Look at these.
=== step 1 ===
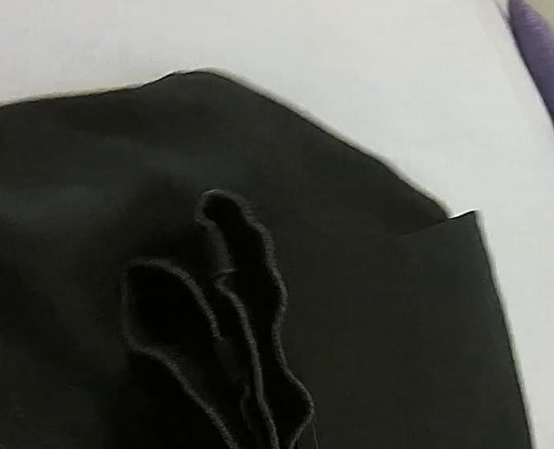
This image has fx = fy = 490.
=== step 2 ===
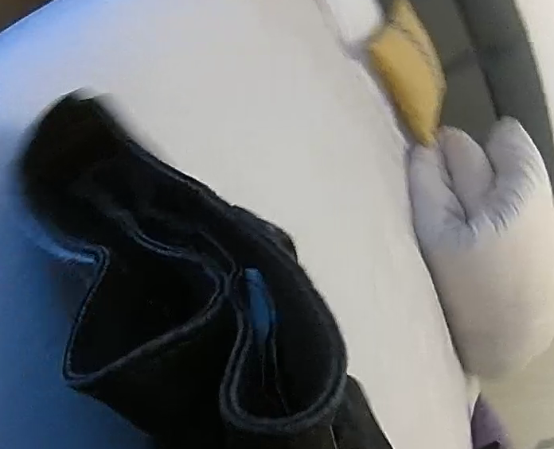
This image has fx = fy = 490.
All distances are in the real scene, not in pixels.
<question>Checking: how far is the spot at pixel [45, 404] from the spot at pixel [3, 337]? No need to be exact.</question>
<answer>about 36 millimeters</answer>
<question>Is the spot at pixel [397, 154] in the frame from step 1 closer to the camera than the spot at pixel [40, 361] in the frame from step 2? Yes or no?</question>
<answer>no</answer>
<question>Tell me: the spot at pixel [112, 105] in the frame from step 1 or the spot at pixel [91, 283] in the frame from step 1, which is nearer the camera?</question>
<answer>the spot at pixel [91, 283] in the frame from step 1</answer>
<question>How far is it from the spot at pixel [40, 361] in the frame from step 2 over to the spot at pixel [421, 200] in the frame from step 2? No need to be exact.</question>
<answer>about 1478 millimeters</answer>
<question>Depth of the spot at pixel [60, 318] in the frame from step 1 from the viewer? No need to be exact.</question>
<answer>about 116 millimeters</answer>
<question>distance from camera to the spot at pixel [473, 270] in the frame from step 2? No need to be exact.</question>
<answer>about 1343 millimeters</answer>
